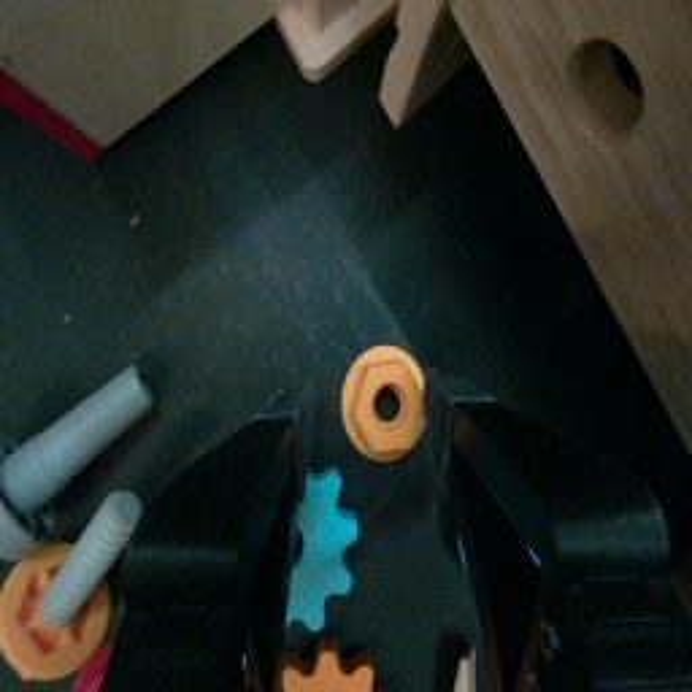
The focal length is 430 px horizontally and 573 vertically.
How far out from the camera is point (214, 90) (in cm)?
13.2

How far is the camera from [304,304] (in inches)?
5.18

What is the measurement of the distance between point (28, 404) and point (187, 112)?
0.082m

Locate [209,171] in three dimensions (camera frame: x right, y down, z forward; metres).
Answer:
(-0.043, -0.040, 0.131)

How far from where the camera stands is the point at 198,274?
0.130 metres

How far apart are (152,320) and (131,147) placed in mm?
41

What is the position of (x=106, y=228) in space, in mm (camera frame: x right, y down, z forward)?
(-74, -26, 128)

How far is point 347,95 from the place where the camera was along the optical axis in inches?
5.31

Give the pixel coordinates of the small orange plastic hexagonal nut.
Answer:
[387,406]

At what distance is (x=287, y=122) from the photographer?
0.437 ft

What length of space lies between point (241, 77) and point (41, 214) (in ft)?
0.224

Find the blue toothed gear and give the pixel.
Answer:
[331, 536]

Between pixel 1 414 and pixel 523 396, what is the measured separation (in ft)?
0.521

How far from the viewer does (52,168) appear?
128mm

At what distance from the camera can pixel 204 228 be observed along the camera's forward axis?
0.130 metres

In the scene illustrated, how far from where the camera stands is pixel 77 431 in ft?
0.381
